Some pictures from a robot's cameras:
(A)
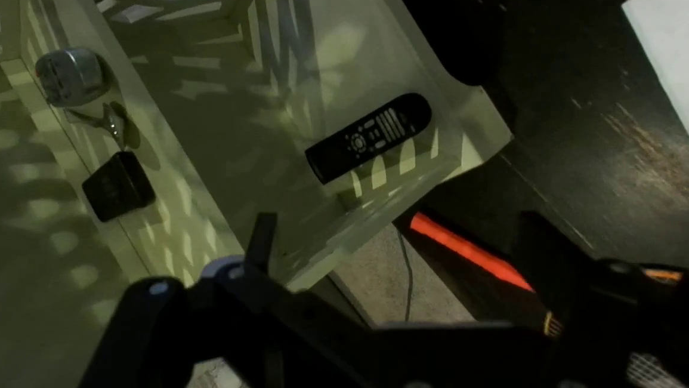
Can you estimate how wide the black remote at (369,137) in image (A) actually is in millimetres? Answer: It measures about 54 millimetres.
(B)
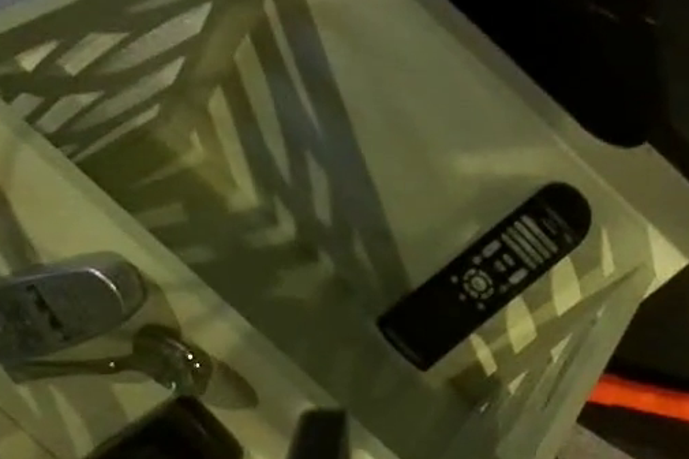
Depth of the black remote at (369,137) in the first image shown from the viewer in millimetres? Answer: Roughly 580 millimetres from the viewpoint.
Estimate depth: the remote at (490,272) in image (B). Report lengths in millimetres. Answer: About 787 millimetres.
